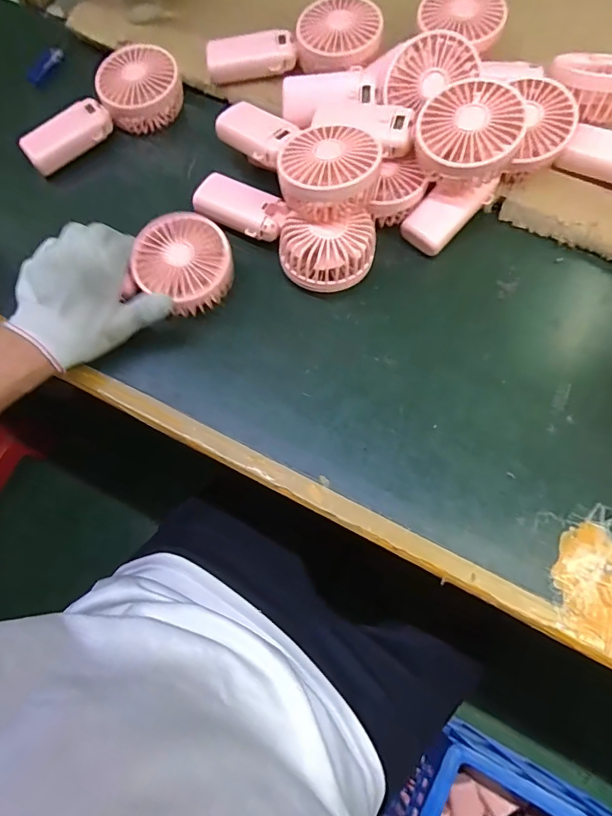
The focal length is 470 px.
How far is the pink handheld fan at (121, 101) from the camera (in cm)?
48.9
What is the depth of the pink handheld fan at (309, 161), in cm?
43.5
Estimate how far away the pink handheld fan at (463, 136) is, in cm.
43.2
